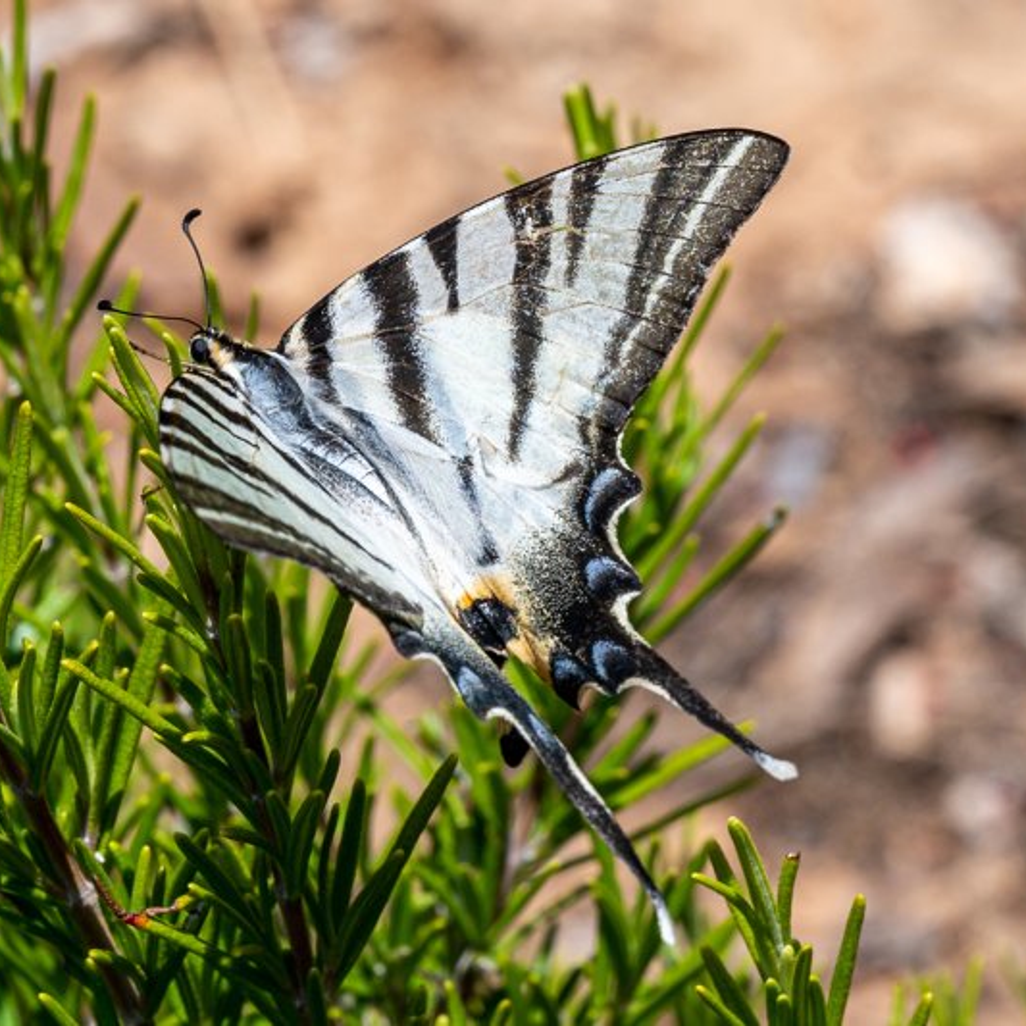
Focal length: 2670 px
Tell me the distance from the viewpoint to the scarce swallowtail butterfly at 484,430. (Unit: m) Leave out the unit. 0.175
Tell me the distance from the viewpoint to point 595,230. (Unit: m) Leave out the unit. 0.166
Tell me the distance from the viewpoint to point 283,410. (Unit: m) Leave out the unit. 0.173
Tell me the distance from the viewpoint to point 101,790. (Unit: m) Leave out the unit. 0.137
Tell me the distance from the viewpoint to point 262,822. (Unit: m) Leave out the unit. 0.135
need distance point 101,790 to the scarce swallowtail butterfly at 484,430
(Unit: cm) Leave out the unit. 4.6
